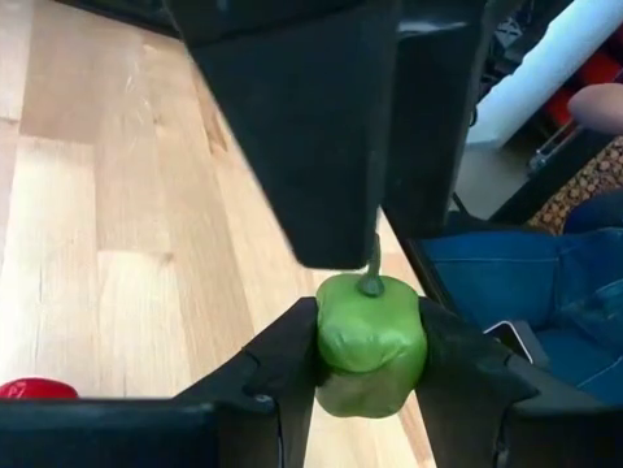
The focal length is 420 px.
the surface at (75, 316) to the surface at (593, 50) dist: 96.1 inches
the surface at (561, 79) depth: 80.7 inches
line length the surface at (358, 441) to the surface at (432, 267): 8.4 inches
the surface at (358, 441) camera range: 10.5 inches
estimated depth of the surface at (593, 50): 76.5 inches
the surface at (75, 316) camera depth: 9.4 inches
